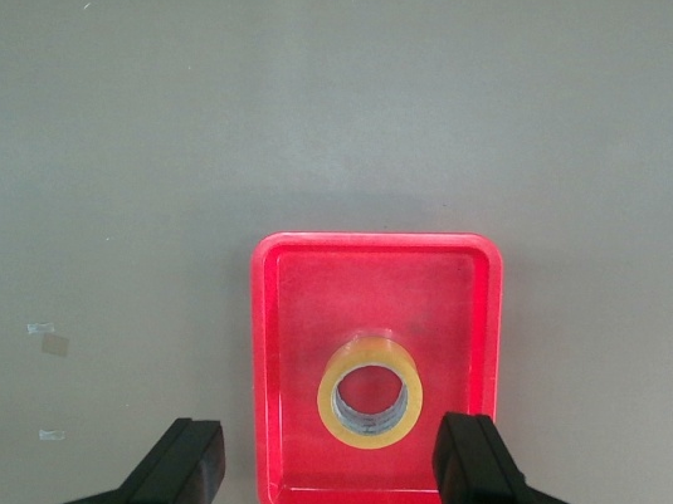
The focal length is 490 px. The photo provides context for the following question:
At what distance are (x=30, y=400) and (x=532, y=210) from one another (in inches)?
24.55

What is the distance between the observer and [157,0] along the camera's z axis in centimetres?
53.5

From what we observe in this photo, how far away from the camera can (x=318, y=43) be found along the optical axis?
1.727ft

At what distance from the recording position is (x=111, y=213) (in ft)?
1.839

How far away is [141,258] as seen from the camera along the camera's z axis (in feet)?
1.847

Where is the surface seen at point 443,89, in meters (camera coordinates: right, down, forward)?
(0.115, -0.173, 0.521)

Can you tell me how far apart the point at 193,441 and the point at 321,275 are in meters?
0.381

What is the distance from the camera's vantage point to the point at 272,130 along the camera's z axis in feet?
1.767

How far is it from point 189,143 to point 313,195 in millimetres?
147

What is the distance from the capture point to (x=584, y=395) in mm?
540

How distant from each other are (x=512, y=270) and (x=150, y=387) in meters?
0.440

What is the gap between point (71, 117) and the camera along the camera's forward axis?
554 mm

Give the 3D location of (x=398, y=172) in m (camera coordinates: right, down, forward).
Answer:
(0.068, -0.086, 0.532)

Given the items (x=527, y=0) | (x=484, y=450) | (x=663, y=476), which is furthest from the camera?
(x=663, y=476)

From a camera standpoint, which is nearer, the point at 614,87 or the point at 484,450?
the point at 484,450

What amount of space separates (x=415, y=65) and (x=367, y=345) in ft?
0.996

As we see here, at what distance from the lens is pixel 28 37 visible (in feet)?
1.800

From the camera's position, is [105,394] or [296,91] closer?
[296,91]

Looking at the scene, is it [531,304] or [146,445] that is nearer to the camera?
[531,304]

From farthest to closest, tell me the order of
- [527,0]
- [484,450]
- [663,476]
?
[663,476] → [527,0] → [484,450]

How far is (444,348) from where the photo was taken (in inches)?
21.53

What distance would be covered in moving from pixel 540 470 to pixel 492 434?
0.468 m

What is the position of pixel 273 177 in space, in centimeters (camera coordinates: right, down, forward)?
(-6.8, -8.1, 54.3)
